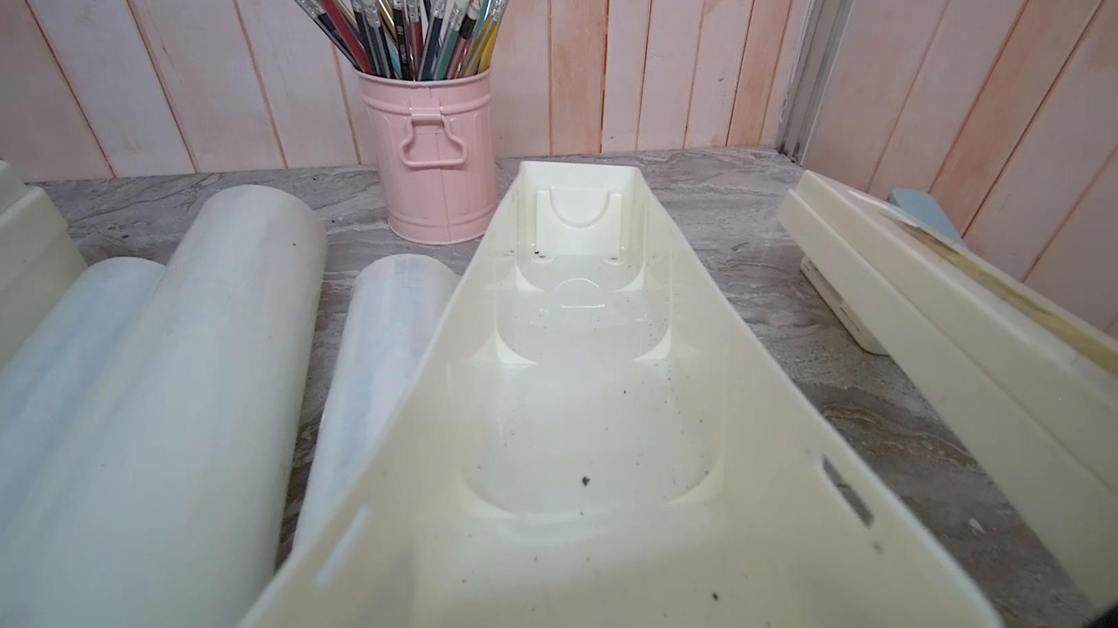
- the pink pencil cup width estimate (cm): 8
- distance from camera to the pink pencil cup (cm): 30
